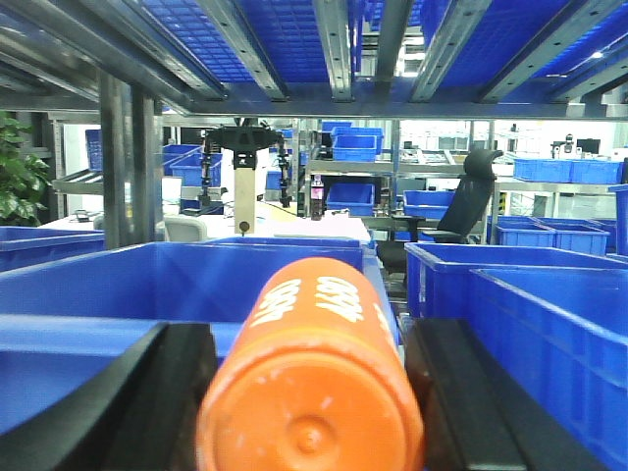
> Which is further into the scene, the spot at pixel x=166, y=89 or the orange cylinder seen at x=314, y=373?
That would be the spot at pixel x=166, y=89.
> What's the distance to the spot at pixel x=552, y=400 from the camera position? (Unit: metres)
The camera is 0.401 m from the spot at pixel x=552, y=400.
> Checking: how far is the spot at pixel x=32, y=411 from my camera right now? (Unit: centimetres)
Depth: 32.9 cm.
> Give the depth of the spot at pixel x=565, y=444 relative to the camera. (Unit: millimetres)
Estimated at 71 mm.
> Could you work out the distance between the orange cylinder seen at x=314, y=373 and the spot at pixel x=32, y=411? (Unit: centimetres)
Around 32.2 cm, point to point.
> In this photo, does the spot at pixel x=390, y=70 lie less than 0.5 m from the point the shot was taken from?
No
